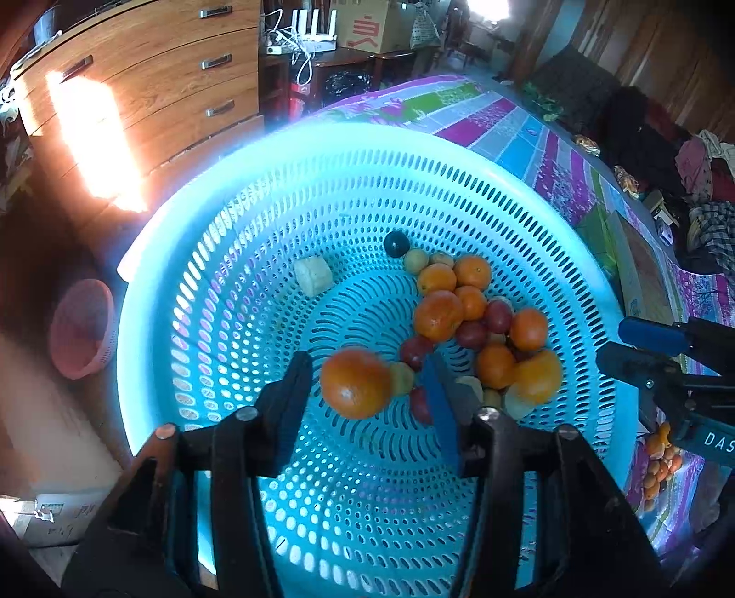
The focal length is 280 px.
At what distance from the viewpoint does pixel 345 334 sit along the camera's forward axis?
0.224 metres

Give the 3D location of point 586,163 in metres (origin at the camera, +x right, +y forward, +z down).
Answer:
(0.771, 0.660, -0.452)

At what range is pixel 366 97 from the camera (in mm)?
455

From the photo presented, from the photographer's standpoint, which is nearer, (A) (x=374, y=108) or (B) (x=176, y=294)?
(B) (x=176, y=294)

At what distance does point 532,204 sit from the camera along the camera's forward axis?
0.760 ft

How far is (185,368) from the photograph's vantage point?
10.8 cm

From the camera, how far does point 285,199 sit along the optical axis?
0.188 metres

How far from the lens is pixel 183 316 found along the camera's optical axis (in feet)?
0.375

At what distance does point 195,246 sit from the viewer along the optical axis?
124 millimetres

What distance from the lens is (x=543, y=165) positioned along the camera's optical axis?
1.644 feet

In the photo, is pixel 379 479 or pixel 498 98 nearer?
pixel 379 479

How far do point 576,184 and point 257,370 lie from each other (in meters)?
0.776

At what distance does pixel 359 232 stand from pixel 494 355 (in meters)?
0.159

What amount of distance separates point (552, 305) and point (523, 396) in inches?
3.90

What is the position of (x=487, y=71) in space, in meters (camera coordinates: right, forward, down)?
(1.904, 2.978, -3.401)

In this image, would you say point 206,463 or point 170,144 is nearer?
point 206,463

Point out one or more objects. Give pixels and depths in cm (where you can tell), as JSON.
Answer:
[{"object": "pink basket", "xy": [83, 327]}, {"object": "large blue perforated basket", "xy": [193, 295], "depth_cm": 12.5}]

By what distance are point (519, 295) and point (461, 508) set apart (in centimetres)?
21.1
